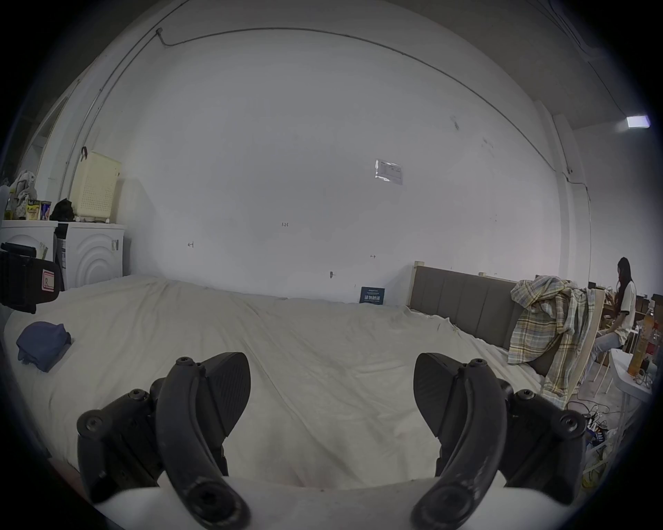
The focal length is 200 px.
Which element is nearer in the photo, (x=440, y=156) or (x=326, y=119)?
(x=326, y=119)

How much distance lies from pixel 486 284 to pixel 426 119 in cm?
155.6

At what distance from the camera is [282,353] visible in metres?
0.531

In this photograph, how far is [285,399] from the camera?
0.349m

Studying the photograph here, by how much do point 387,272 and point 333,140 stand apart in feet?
3.345

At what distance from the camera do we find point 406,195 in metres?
1.335

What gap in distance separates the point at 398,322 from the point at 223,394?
948 mm

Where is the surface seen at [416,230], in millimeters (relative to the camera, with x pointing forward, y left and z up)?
(1371, -640, 262)

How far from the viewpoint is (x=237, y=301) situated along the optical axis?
3.056 feet

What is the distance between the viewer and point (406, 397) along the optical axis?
387 mm

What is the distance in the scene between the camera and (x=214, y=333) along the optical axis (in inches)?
21.62

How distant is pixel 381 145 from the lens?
1.268 meters

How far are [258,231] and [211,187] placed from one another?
465 mm

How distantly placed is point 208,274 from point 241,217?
438mm

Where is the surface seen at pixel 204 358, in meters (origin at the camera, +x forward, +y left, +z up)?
(0.409, 0.333, -0.245)

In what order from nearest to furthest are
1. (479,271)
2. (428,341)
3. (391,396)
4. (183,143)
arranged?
(391,396), (428,341), (183,143), (479,271)

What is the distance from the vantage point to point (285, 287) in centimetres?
123.4

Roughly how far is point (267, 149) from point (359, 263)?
1.007 meters

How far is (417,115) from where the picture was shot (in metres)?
1.299

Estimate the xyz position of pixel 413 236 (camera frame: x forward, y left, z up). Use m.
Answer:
(1.369, -0.608, 0.216)

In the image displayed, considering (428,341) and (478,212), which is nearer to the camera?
(428,341)

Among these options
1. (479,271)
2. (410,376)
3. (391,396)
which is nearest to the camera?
(391,396)
